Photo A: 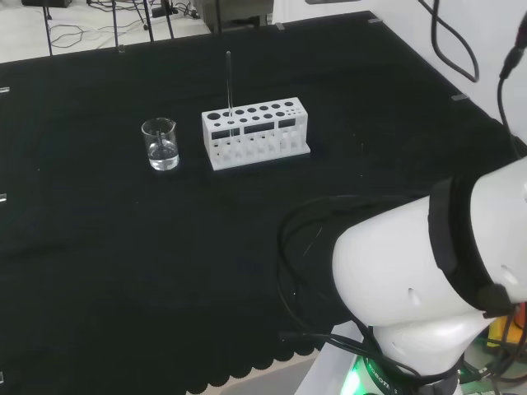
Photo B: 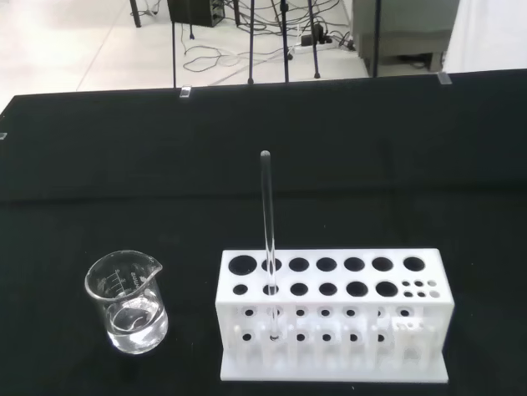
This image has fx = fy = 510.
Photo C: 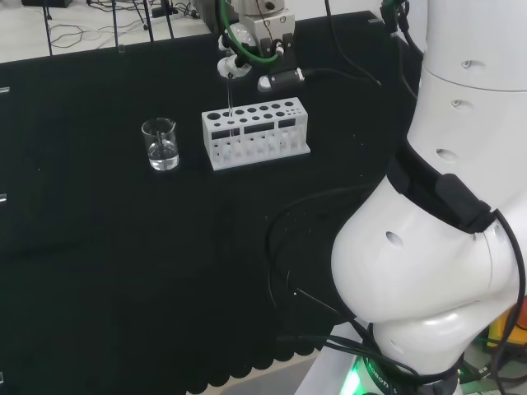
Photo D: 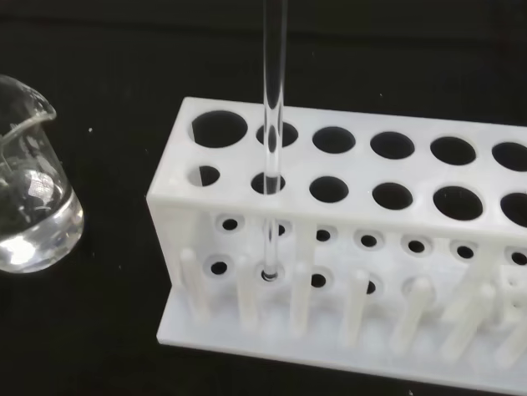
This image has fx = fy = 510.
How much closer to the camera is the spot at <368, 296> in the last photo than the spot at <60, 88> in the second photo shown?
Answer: 2240 mm
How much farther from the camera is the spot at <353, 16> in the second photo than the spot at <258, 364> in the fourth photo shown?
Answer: 2201 mm
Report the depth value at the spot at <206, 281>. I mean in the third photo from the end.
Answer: 634 mm
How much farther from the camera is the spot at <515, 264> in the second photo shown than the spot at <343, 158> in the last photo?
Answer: 381 mm
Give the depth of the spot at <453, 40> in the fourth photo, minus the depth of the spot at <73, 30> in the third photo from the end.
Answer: -2611 mm
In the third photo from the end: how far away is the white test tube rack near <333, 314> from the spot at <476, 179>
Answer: 375 mm
